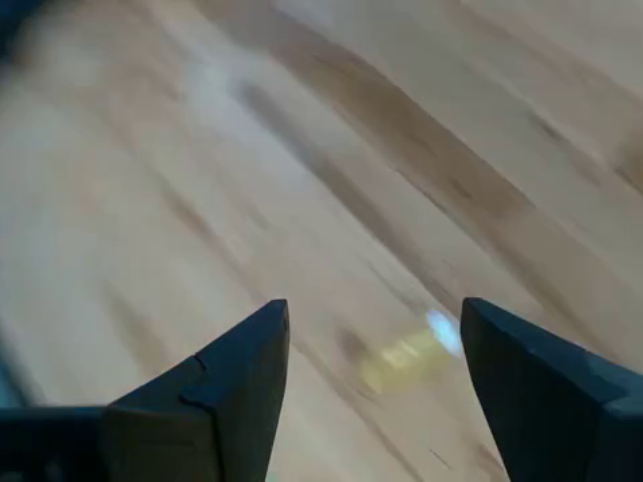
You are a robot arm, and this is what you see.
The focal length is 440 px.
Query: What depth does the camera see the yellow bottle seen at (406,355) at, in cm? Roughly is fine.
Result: 29 cm
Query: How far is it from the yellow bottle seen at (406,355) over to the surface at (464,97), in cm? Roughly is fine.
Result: 18 cm
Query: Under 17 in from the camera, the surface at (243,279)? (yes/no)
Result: Yes
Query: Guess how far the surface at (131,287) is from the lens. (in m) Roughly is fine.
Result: 0.37 m
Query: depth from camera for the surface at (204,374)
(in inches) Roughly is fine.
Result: 3 in
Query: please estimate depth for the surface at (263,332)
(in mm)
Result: 85 mm
